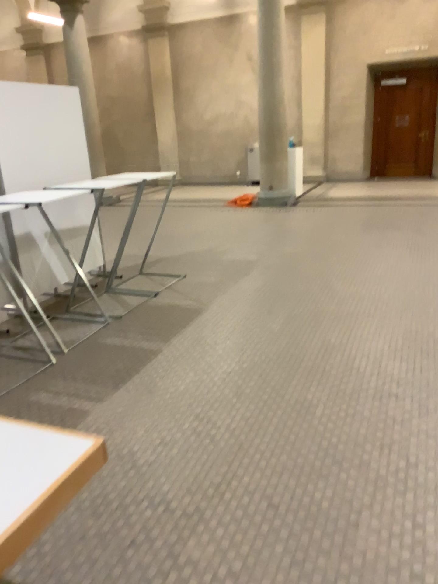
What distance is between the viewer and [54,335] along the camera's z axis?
11.6 ft

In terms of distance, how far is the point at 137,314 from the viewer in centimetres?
414

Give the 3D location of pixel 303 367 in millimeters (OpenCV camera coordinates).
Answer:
(551, 527, 3102)

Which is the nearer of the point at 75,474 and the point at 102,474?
the point at 75,474

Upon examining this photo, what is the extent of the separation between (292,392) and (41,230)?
8.97 feet

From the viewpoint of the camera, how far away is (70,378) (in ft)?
10.1

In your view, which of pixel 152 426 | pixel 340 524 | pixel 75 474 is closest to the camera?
pixel 75 474

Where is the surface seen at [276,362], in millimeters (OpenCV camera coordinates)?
(384, 510, 3178)

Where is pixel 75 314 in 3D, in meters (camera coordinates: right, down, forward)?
(-1.24, 0.25, 4.18)

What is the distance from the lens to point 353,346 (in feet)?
11.0

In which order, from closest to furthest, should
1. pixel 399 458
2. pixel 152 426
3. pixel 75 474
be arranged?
1. pixel 75 474
2. pixel 399 458
3. pixel 152 426

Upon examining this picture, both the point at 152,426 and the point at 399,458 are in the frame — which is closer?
the point at 399,458

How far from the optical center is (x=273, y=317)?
155 inches

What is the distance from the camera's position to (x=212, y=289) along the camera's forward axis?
182 inches

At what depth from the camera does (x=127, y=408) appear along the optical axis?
2.72m

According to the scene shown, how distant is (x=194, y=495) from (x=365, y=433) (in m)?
0.92

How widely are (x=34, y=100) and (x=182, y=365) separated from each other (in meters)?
2.74

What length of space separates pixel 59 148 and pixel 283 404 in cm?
324

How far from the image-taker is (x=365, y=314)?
3.82m

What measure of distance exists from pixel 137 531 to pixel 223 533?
0.34 m

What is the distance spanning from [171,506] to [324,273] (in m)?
3.21

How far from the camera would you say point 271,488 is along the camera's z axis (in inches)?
81.7

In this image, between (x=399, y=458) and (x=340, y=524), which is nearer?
(x=340, y=524)
